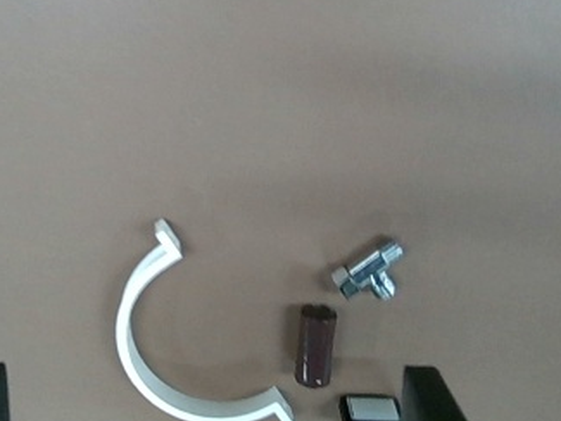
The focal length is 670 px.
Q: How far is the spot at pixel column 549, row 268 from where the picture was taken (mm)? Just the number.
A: 568
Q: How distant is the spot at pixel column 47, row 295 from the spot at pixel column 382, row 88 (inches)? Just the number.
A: 12.2
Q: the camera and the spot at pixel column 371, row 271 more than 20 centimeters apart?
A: Yep
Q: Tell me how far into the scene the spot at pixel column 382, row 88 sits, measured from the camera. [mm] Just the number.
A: 508
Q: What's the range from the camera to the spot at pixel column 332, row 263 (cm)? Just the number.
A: 54.8
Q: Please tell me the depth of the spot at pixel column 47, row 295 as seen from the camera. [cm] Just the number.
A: 53.4
